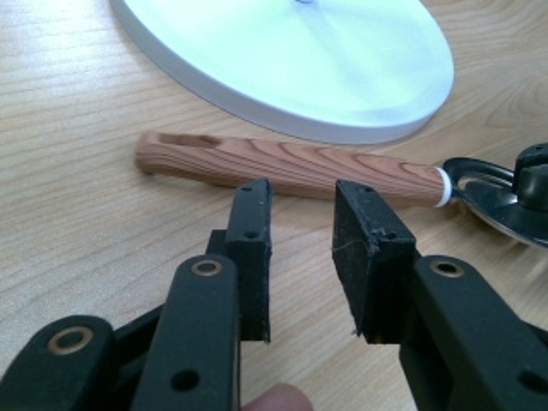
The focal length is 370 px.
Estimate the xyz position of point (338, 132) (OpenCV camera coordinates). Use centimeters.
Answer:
(2.9, -3.3, 16.7)

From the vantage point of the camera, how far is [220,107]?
0.160 m

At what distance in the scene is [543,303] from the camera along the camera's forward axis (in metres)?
0.164

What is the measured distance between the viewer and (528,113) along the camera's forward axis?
0.255 metres

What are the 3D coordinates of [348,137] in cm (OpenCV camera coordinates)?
(3.4, -3.1, 17.1)

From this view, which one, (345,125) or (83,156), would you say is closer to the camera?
(83,156)

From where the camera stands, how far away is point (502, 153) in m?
0.218

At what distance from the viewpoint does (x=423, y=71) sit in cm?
21.7

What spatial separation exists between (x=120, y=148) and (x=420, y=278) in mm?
111

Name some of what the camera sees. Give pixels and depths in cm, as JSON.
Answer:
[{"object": "wooden handle", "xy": [288, 163], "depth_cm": 12.6}]

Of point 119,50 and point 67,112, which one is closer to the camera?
point 67,112

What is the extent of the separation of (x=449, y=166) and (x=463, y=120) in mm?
62

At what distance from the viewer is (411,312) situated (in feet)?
0.245

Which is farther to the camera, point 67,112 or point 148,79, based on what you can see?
point 148,79

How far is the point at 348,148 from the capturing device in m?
0.175

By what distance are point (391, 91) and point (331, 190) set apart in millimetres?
93

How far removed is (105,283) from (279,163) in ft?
0.215

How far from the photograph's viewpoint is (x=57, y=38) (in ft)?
0.496
